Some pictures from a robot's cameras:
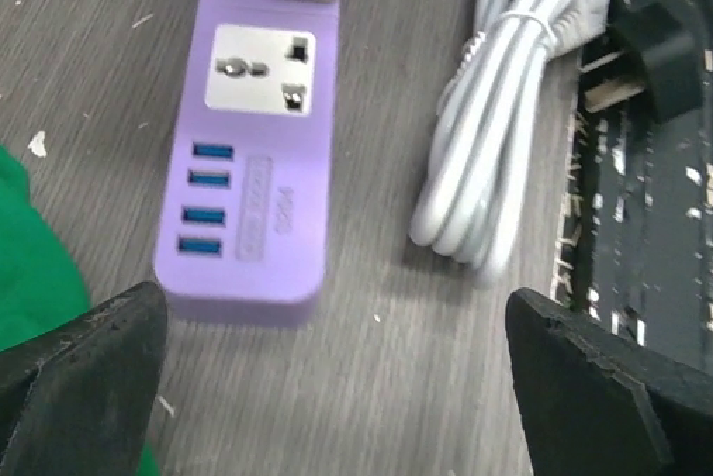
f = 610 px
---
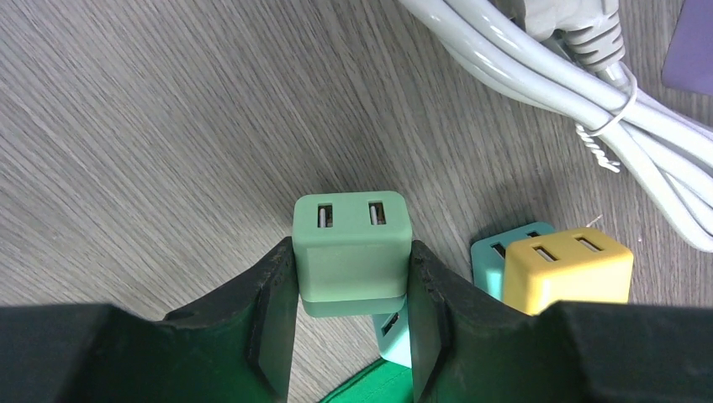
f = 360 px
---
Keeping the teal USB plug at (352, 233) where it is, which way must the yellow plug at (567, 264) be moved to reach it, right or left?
left
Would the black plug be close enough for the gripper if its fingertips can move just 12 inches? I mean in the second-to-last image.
Yes.
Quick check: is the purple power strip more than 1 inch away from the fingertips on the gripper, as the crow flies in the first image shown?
Yes.
